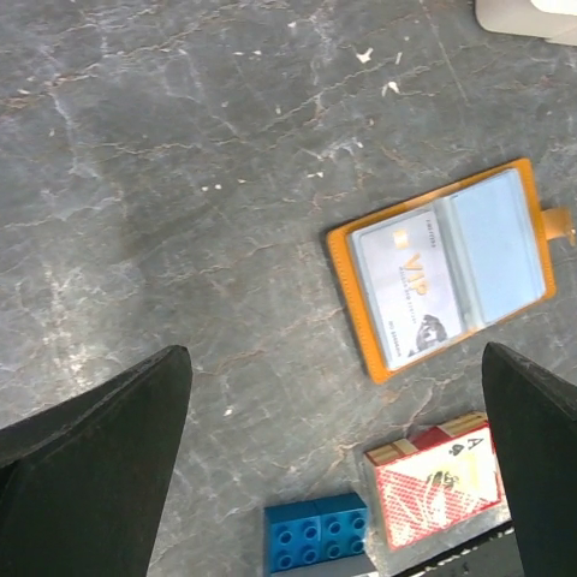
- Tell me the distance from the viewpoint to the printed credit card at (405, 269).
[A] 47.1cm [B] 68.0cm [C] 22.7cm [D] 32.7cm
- [D]
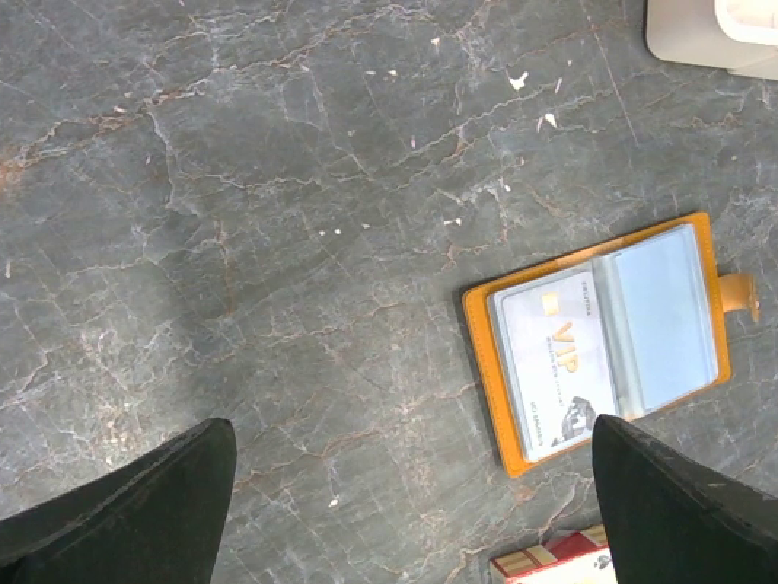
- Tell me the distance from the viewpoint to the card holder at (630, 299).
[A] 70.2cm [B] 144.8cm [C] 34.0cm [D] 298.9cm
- [C]
